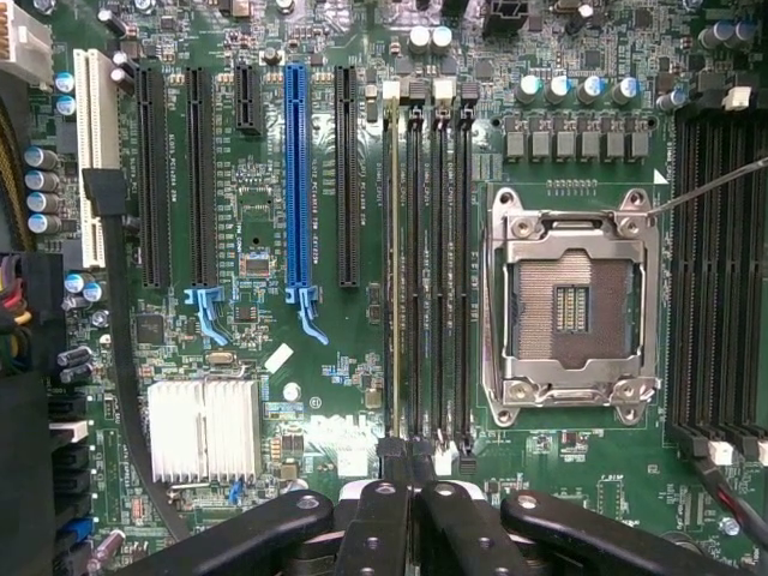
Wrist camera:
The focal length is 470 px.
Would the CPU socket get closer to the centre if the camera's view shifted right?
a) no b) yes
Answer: b)
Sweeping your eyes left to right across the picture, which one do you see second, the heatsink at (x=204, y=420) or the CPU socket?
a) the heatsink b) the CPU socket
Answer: b)
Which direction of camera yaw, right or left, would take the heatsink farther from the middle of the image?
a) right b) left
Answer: a)
